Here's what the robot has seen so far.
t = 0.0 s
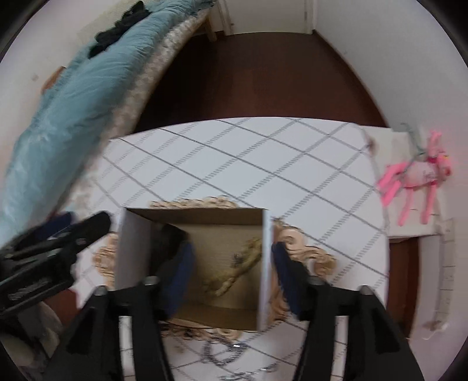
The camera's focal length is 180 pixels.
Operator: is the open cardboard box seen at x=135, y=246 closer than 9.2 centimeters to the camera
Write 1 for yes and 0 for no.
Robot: 0
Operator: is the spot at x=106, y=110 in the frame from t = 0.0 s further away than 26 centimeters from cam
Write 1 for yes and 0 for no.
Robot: 1
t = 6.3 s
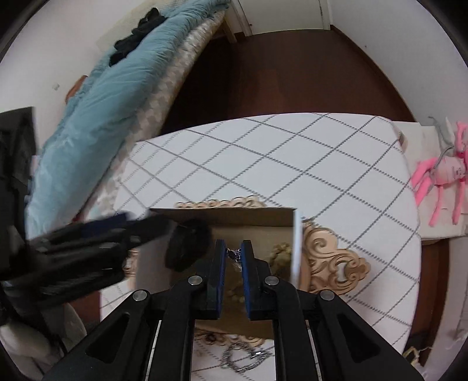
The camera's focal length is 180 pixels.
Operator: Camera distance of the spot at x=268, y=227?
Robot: around 22.1 centimeters
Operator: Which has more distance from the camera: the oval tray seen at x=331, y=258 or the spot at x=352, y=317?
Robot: the oval tray seen at x=331, y=258
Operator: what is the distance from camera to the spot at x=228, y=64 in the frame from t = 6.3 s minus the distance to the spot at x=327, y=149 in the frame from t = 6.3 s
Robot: around 93.7 centimeters
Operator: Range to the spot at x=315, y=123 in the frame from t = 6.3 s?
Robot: around 25.0 centimeters
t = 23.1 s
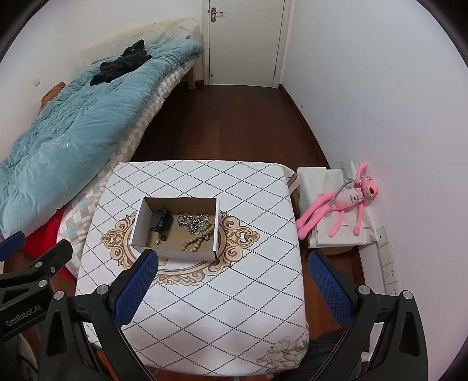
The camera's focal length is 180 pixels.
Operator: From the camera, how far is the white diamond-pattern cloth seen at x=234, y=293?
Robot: around 34.3 centimeters
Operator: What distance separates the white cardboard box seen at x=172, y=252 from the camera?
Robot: around 33.2 centimeters
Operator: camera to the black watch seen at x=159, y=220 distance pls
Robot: around 37.3 centimeters
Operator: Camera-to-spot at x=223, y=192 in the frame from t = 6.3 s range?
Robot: around 26.3 centimeters
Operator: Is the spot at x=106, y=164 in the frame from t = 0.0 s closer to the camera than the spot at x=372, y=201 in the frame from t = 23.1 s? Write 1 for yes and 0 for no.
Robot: 1
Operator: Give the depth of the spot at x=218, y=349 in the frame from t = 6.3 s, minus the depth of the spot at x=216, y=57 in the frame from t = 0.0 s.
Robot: -97.7 centimeters
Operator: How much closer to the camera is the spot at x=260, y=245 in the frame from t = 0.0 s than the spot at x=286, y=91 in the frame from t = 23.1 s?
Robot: 154.3 centimeters
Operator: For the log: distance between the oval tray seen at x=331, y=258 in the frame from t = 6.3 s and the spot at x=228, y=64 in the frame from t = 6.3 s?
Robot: around 152.5 centimeters
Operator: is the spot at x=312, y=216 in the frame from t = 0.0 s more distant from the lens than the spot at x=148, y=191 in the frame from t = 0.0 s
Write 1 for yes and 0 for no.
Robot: 0
